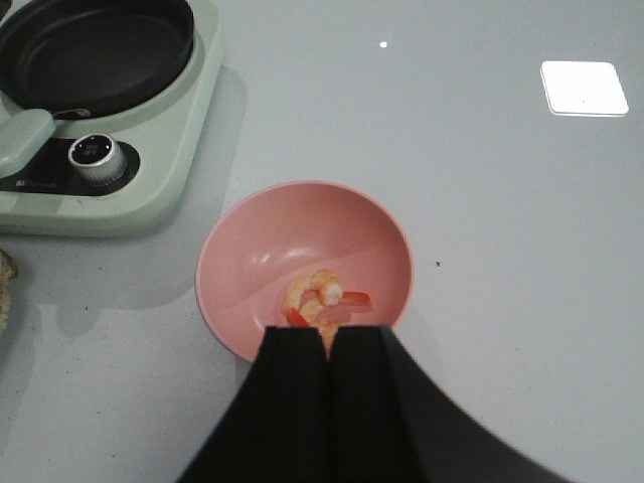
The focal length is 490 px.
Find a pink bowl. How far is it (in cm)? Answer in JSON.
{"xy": [252, 262], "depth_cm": 33.9}
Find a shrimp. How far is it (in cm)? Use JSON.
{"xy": [320, 298], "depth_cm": 33.2}
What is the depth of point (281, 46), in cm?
50.6
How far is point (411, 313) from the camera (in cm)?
34.0
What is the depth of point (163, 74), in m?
0.383
